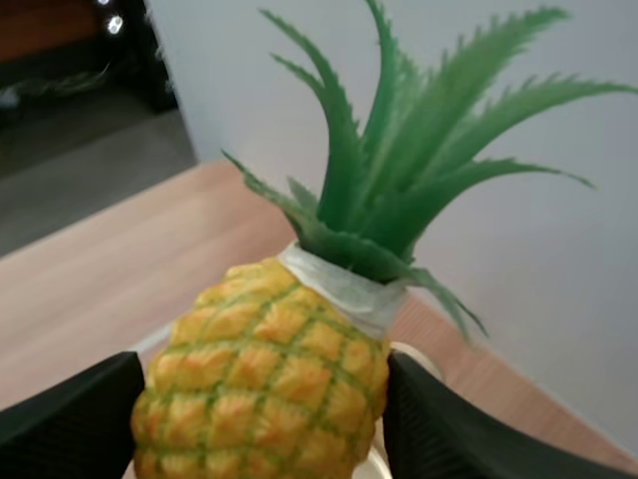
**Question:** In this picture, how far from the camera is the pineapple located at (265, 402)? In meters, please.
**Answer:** Roughly 0.082 meters.

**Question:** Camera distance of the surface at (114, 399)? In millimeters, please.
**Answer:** Roughly 98 millimeters.

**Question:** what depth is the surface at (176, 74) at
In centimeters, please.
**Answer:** Roughly 66.8 centimeters.

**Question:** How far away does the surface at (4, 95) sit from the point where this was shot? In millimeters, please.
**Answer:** Roughly 2080 millimeters.

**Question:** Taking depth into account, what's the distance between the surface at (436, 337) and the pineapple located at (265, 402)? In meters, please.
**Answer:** Roughly 0.346 meters.

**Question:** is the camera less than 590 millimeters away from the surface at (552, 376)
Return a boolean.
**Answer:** True

